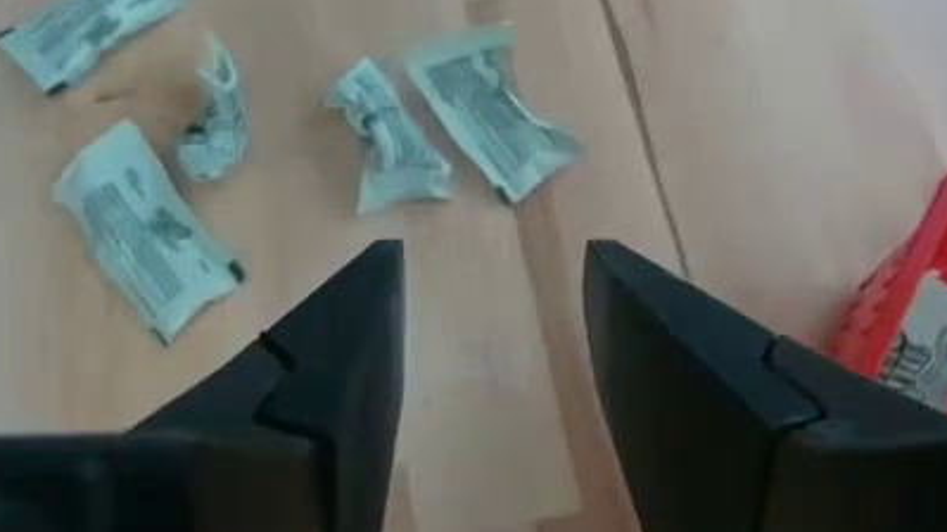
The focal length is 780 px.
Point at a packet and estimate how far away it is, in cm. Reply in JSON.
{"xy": [917, 350], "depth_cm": 19.5}
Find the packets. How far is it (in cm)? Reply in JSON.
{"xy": [390, 136], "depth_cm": 22.3}
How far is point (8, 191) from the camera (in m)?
0.230
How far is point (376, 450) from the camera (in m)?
0.079
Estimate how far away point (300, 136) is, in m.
0.234
